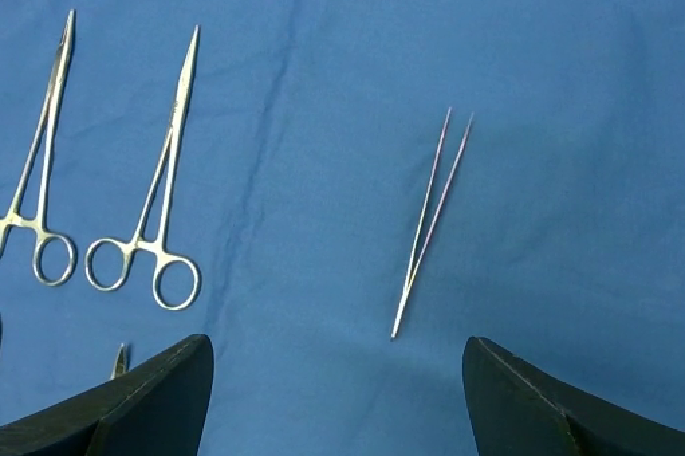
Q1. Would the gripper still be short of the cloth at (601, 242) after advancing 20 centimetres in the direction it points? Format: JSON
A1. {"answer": false}

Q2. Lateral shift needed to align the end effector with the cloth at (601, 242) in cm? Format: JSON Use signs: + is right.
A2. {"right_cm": 13.1}

